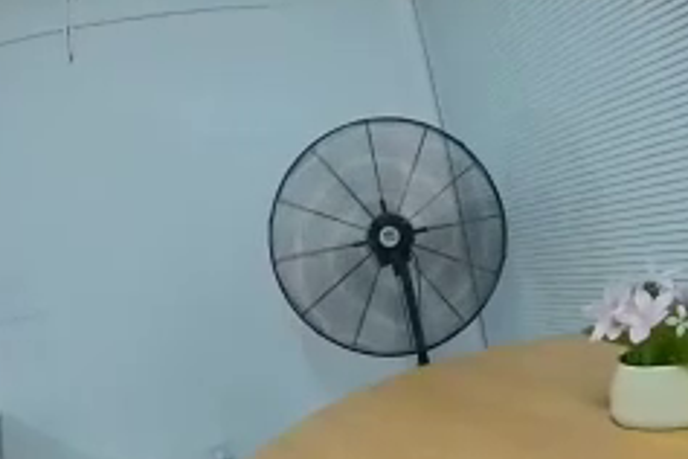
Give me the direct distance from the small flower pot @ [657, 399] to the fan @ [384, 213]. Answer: 1.08m
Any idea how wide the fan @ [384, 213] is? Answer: 0.76m
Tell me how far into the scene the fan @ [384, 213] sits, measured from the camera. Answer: 1.41m
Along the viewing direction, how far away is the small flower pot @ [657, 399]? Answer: 0.46m
